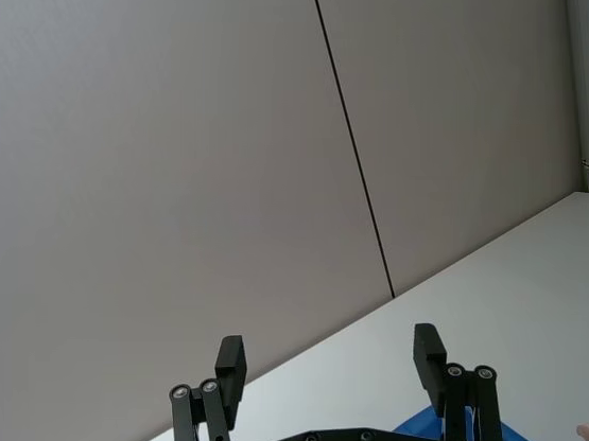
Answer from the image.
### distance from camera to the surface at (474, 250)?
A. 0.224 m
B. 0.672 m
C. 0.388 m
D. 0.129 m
B. 0.672 m

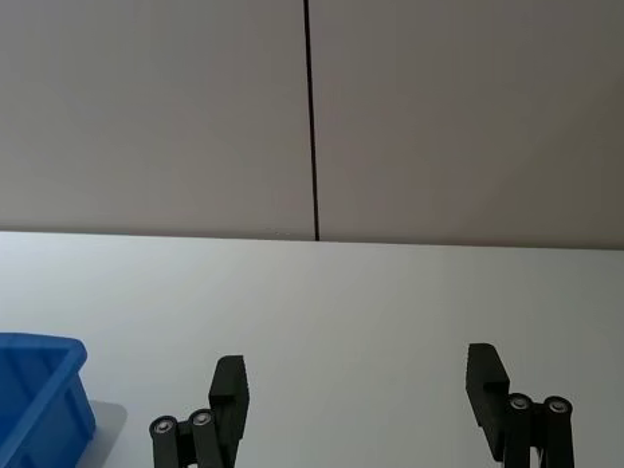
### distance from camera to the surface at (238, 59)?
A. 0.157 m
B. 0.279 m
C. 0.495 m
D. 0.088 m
C. 0.495 m

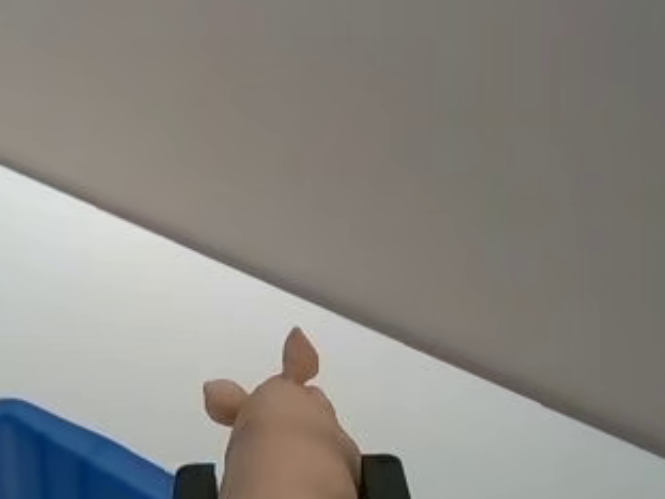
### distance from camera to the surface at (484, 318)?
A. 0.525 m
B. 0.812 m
A. 0.525 m

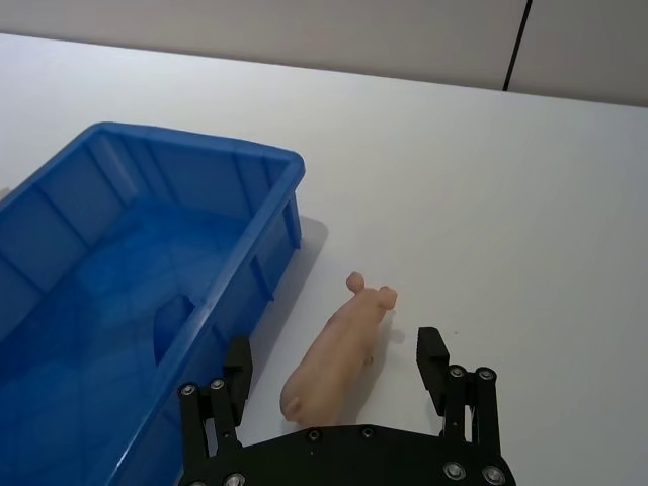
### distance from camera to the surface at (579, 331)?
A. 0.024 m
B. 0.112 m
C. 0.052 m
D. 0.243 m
D. 0.243 m

